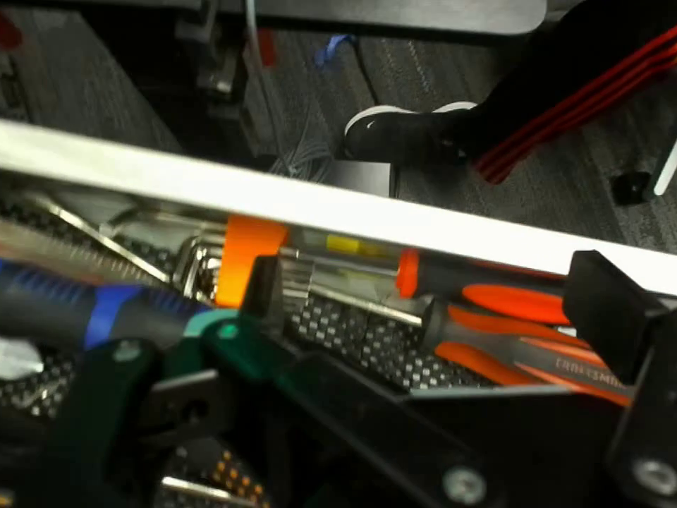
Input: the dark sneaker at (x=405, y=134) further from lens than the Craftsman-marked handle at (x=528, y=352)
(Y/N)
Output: Y
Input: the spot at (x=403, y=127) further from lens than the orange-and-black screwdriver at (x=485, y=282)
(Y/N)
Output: Y
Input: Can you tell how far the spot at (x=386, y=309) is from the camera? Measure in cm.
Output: About 29.4 cm
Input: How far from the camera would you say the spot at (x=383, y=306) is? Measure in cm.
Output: About 29.4 cm
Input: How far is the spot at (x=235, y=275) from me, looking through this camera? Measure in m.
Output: About 0.287 m
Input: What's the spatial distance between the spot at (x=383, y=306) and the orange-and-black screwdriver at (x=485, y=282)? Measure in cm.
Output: About 5.8 cm
